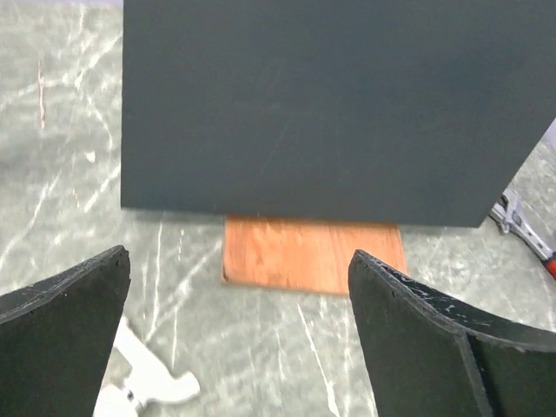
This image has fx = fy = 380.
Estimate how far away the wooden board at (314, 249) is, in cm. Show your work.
Physical span ≈ 8.3 cm
Endpoints: (313, 291), (316, 221)
Span in the image = sqrt((316 - 313)^2 + (291 - 221)^2) = 70 px
Distance from the camera = focal length * physical span / span in the image = 380 * 8.3 / 70 = 45.1 cm
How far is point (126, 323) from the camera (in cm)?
33.5
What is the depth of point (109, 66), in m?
0.491
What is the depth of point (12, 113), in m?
0.419
